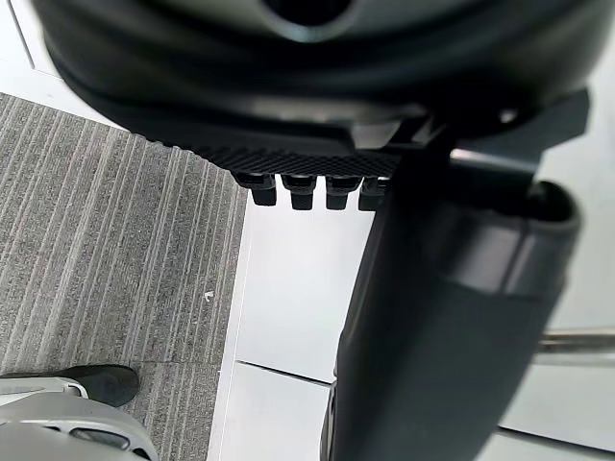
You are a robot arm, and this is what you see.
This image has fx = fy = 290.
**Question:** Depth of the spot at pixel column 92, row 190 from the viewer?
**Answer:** approximately 53.8 centimetres

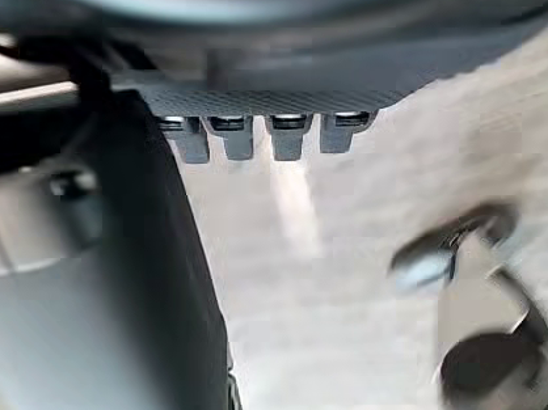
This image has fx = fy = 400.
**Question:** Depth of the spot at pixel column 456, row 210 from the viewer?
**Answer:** approximately 60.0 centimetres

